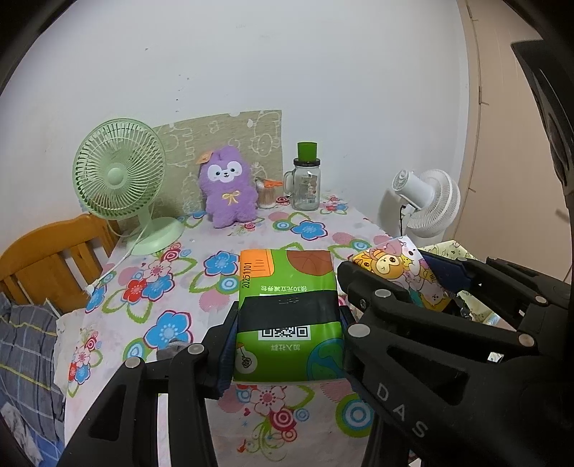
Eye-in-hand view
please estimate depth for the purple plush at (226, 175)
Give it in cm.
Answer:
Roughly 52 cm
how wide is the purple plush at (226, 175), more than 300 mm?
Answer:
No
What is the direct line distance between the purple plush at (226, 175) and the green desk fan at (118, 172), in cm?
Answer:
Roughly 27 cm
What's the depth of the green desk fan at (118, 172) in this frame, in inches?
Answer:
Roughly 12 in
